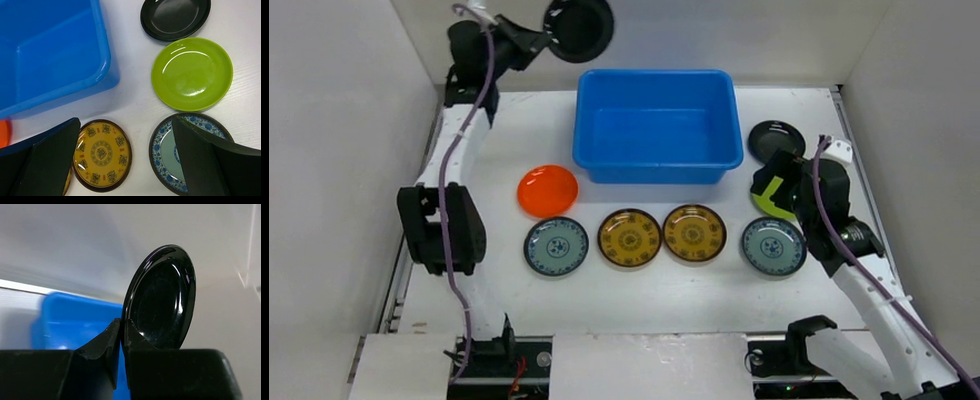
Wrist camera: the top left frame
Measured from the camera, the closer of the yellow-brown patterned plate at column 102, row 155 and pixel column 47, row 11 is the yellow-brown patterned plate at column 102, row 155.
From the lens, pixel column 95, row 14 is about 0.28m away.
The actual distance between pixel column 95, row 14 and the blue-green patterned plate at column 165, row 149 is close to 0.28m.
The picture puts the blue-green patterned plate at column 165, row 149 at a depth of 0.31m.
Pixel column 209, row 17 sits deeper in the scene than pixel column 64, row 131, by 0.22m.
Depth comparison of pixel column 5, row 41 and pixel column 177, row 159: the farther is pixel column 5, row 41.
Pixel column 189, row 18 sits 0.34m from the camera.
